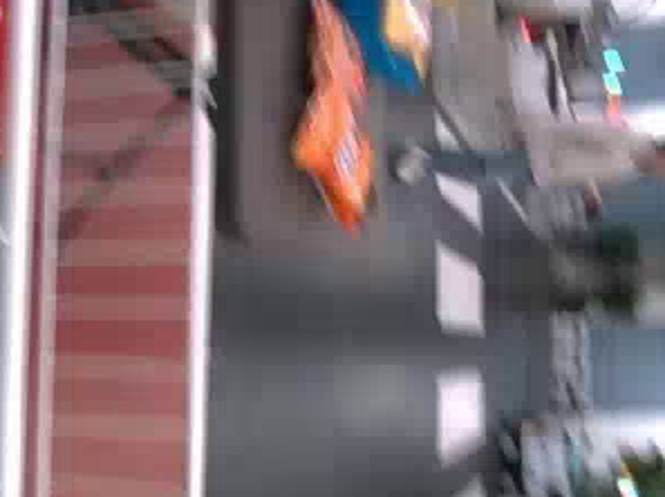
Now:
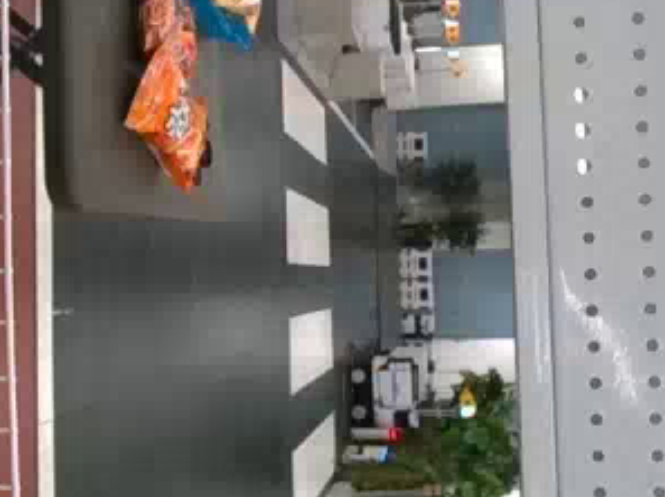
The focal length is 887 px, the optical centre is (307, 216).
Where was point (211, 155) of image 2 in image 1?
[374, 193]
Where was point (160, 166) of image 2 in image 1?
[322, 198]
